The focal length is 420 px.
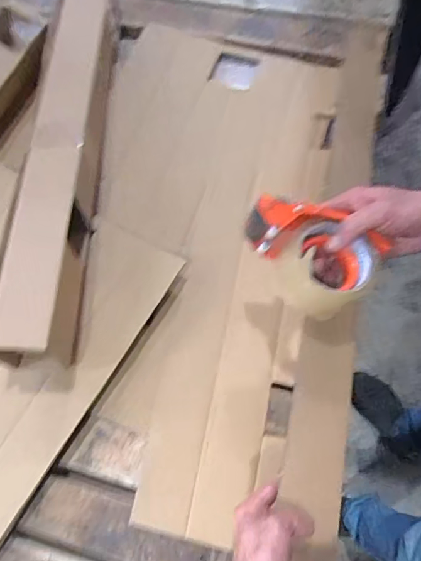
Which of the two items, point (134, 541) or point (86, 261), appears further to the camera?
point (86, 261)

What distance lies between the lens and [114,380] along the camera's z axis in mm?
562

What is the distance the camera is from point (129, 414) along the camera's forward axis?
0.56 metres

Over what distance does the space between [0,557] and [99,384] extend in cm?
25.3

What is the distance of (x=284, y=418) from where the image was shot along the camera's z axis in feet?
1.87

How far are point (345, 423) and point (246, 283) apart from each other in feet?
0.75

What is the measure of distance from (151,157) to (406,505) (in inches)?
40.12

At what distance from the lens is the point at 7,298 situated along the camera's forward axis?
50.6cm

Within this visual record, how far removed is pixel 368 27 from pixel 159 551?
3.097 ft

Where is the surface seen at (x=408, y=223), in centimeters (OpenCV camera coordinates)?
(18.9, -4.9, 45.7)

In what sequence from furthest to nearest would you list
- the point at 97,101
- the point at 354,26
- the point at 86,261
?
the point at 354,26, the point at 97,101, the point at 86,261

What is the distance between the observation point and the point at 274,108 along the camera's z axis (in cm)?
84.9

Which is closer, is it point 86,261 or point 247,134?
point 86,261

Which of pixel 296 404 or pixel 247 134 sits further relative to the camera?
pixel 247 134

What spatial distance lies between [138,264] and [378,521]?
0.71m

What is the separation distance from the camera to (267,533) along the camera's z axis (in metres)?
0.37

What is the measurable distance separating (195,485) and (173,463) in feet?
0.14

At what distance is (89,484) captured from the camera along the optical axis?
1.708 feet

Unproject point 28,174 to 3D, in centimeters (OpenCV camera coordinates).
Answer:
(-25.5, -14.1, 59.0)

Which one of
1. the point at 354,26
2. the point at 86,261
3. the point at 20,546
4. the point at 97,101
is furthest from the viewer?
the point at 354,26

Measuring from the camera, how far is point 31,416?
532 millimetres

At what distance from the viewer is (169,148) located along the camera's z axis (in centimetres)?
83.4

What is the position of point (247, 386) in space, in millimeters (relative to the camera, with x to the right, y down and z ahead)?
(51, 154, 596)
